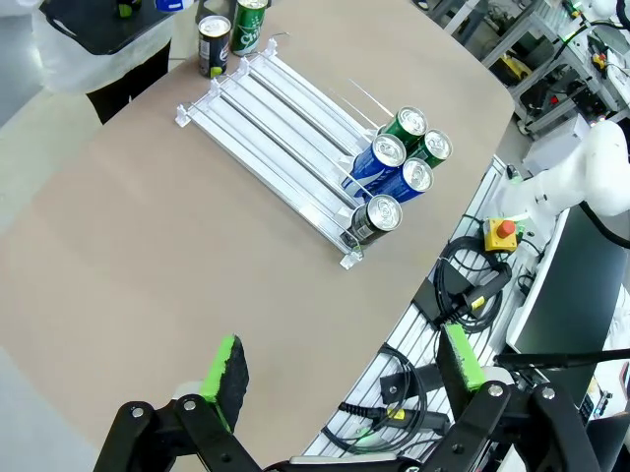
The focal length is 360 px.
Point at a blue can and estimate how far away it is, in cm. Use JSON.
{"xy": [386, 154], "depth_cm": 47.6}
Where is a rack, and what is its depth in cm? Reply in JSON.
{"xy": [296, 140], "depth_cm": 59.3}
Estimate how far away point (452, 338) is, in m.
0.12
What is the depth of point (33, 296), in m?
0.42
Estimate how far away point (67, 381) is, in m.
0.41
